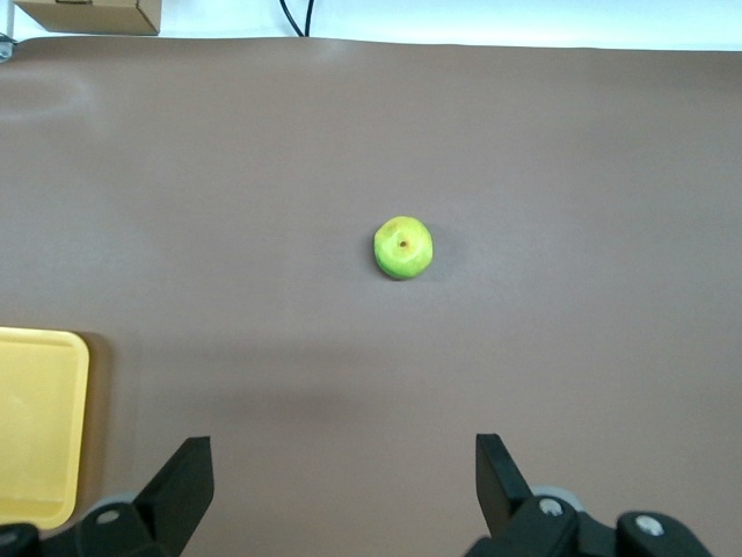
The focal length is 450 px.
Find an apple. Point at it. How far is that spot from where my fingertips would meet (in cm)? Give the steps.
Where the fingertips would meet: at (344, 443), depth ≈ 16.4 cm
Apple: at (402, 240), depth ≈ 57.3 cm
Forward = object depth − fingertip depth = 57.3 − 16.4 = 40.9 cm
Right of the fingertips ≈ 4.8 cm
Down from the fingertips ≈ -11.0 cm
Total distance = √(forward² + right² + down²) = √(40.9² + 4.8² + (-11.0)²) = 42.6 cm
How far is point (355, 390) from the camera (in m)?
0.627
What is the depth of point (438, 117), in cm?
64.2
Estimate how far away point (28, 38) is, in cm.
65.5
